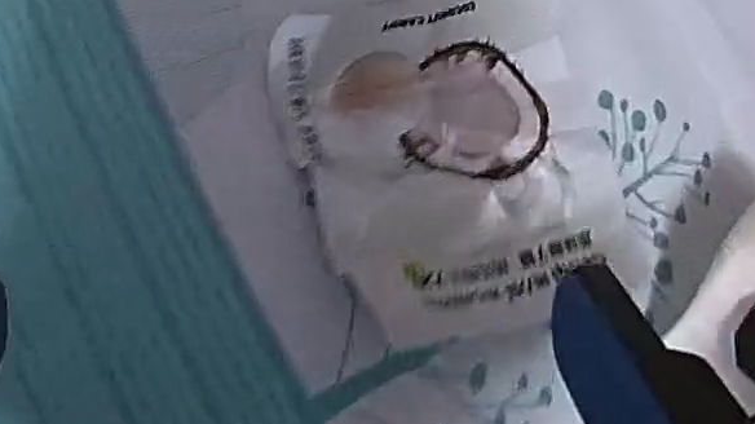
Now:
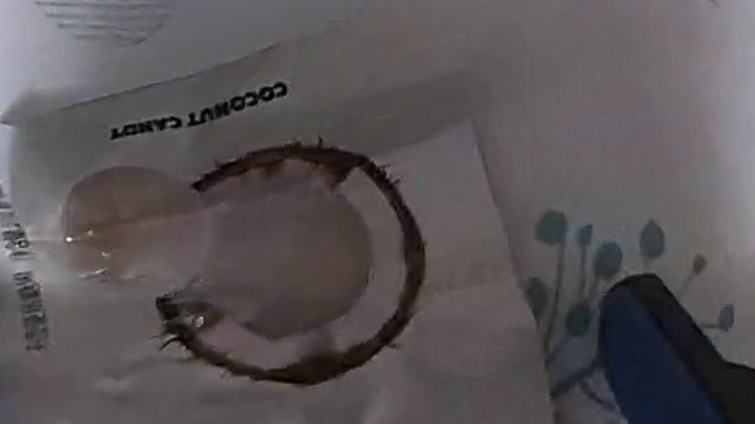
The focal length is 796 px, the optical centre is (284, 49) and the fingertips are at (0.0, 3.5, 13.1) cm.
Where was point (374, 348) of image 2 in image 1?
[528, 161]
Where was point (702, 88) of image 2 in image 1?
[677, 29]
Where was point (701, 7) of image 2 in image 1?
out of view
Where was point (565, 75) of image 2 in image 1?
[602, 16]
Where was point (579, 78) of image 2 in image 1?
[610, 16]
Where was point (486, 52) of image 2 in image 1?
out of view
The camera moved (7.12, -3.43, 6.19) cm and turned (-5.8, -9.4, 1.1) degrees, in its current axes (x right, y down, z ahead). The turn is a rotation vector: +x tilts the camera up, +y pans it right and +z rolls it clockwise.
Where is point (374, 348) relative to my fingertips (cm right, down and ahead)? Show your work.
Match in image 1: (528, 161)
Lens distortion: significant, but it mostly cancels in the depth
Corrected for the turn = (528, 161) rotated by (5.8, 9.4, -1.1) degrees = (678, 78)
Disparity in x = 678 − 374 = 304 px
Pixels from centre = 678 − 284 = 394 px
Depth = (focal length × move right − pixels from centre × move ahead) ÷ disparity = (796 × 7.12 − 394 × 6.19) ÷ 304 = (5667.52 − 2438.86) ÷ 304 = 3228.66 ÷ 304 = 10.6 cm
Right of the camera ≈ 1.3 cm
Down from the camera ≈ 4.2 cm
From the fingertips = (right, down, depth) − fingertips = (1.3, 4.2, 10.6) − (0.0, 3.5, 13.1) = (1.3, 0.7, -2.5) cm
Between the fingers? maybe
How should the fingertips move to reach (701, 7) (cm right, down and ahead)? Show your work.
Match in image 1: out of view, so can't triangulate
Estimated depth ≈ 12.6 cm
Right of the camera ≈ 7.3 cm
Down from the camera ≈ -0.7 cm
From the fingertips = (right, down, depth) − fingertips = (7.3, -0.7, 12.6) − (0.0, 3.5, 13.1) = (7.3, -4.2, -0.5) cm
Between the fingers? no
